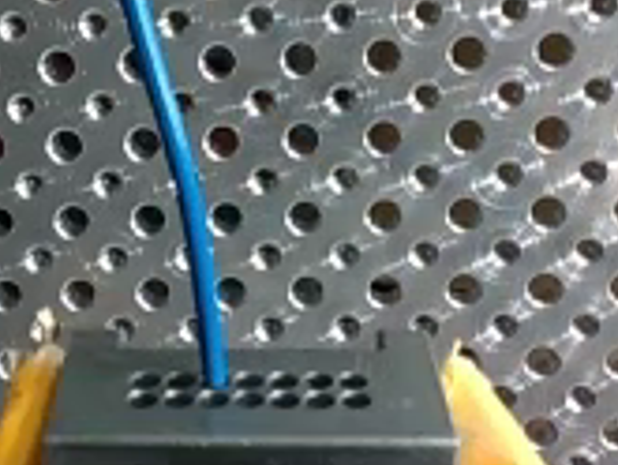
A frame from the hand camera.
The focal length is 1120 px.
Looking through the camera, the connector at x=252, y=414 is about 113 mm away.
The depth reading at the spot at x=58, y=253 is 290 mm.
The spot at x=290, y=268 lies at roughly 290 mm from the camera.
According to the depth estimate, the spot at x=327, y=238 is 287 mm from the camera.
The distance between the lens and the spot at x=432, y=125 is 278 mm.
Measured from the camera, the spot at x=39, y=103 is 278 mm away.
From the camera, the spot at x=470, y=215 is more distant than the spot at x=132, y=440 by 180 mm.
